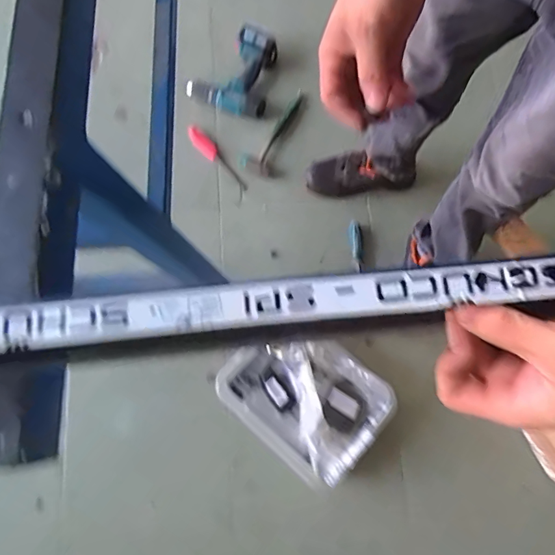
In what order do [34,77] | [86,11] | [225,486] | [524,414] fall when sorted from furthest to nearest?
[225,486] → [86,11] → [34,77] → [524,414]

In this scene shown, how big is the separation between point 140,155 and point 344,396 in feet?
3.134

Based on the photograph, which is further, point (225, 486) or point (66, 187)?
point (225, 486)

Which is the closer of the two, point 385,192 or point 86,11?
point 86,11

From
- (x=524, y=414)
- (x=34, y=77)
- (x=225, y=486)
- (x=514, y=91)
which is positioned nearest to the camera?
(x=524, y=414)

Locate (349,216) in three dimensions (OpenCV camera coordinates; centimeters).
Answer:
(19.4, -16.6, 120.7)

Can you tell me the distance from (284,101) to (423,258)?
0.609 metres

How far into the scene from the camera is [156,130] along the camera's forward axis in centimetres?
67.2

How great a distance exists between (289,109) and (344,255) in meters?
0.459

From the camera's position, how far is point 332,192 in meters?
1.219

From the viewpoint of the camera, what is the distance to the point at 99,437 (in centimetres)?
122.8

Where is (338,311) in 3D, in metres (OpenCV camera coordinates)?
(0.036, 0.020, 0.264)

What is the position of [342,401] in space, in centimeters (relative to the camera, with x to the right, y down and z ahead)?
(15.4, 29.1, 105.3)

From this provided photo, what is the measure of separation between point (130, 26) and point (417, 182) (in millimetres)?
990

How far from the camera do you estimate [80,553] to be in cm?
113.0

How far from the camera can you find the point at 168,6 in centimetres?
73.8

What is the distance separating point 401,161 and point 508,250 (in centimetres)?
30.3

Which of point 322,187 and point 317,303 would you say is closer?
point 317,303

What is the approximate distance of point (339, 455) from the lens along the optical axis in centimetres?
101.0

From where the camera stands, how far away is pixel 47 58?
15.60 inches

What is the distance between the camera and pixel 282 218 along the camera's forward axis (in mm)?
1223

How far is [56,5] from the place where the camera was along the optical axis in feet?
1.341

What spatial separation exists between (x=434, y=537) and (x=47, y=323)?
113.1cm
